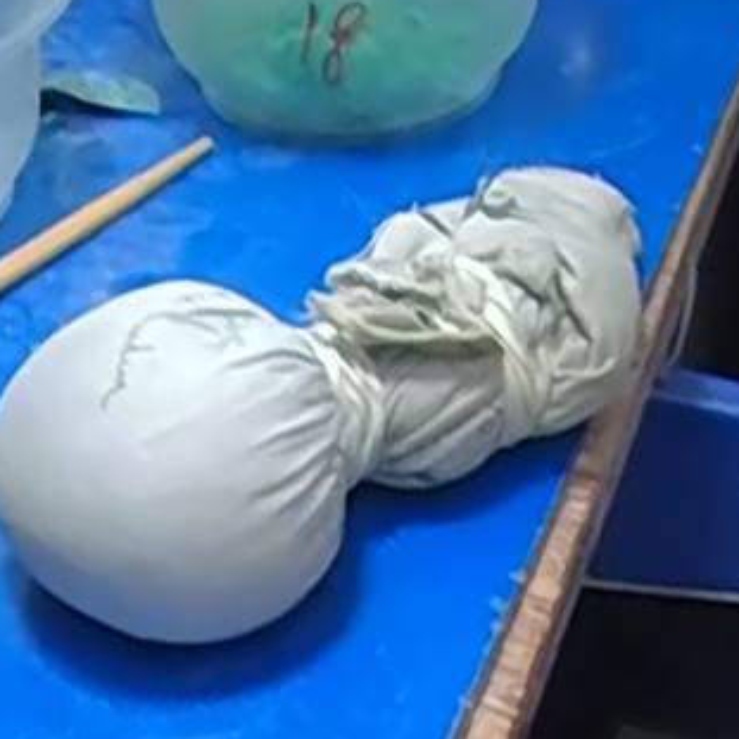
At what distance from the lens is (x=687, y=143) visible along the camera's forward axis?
0.38 meters

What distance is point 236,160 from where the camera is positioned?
0.38 meters

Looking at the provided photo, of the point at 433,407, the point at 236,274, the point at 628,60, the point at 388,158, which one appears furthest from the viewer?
the point at 628,60

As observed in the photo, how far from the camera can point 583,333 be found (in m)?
0.27

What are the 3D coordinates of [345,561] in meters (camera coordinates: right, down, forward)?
(-0.004, 0.035, 0.270)

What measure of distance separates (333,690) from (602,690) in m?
0.23

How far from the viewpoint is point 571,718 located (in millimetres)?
469

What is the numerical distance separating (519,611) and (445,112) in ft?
0.55

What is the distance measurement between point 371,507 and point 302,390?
0.04 meters

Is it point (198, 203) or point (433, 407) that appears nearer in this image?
point (433, 407)

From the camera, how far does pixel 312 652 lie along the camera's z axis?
0.832 ft

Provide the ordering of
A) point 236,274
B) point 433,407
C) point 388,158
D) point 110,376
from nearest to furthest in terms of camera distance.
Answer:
point 110,376, point 433,407, point 236,274, point 388,158

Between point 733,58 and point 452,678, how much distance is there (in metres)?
0.24

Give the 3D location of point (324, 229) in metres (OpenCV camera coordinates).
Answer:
(-0.011, -0.035, 0.355)

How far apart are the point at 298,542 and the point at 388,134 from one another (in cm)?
17.4

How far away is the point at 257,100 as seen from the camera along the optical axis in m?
0.38

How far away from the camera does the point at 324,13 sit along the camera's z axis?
34.6 centimetres

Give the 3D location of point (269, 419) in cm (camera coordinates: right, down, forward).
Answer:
(-1.6, 0.8, 23.3)

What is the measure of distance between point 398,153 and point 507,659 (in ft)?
0.55

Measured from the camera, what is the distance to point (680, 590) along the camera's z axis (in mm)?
430

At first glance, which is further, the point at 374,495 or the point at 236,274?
the point at 236,274

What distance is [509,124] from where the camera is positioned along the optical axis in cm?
39.3
